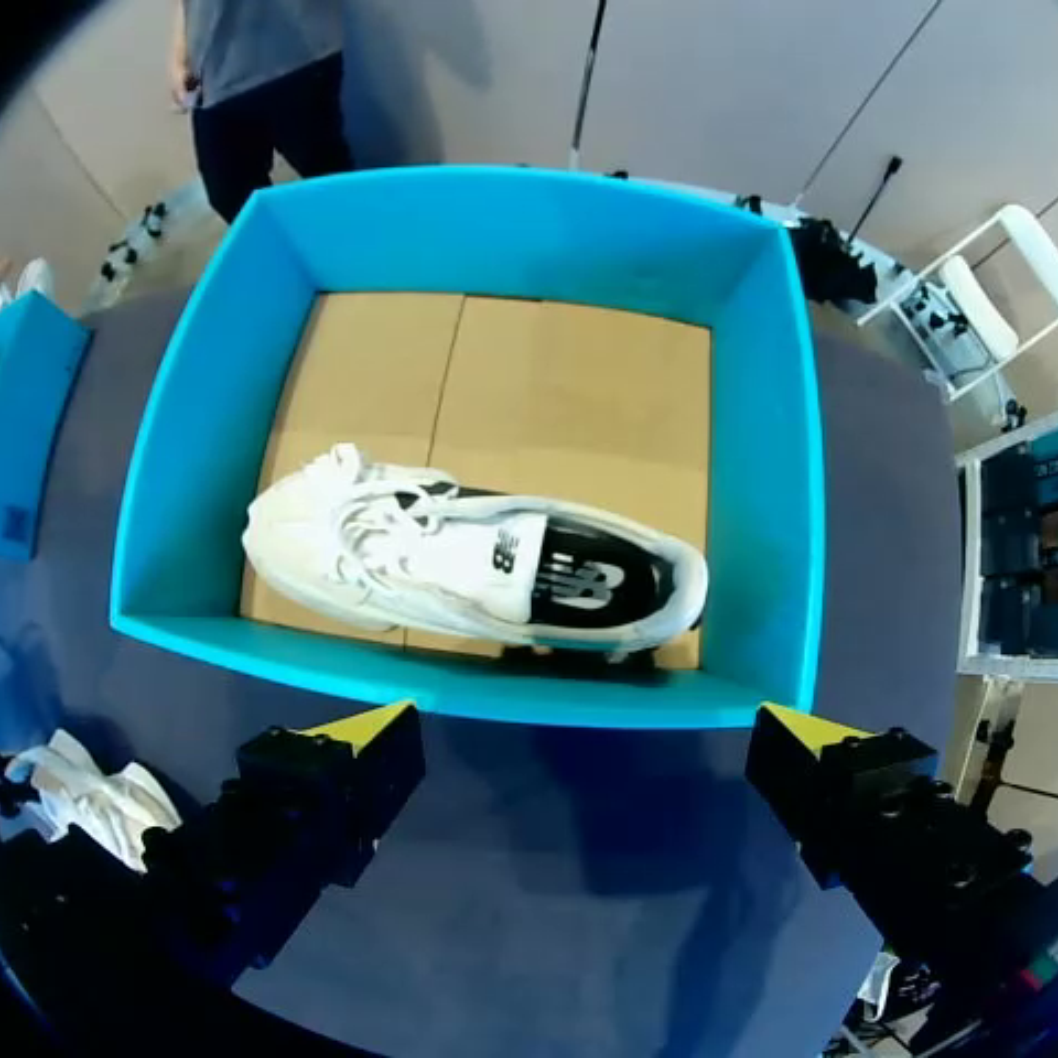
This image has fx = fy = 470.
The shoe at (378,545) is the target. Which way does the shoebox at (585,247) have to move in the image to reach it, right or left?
Left
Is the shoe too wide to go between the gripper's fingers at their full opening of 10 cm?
No
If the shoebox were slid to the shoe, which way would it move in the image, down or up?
Down
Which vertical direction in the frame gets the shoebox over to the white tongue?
Down
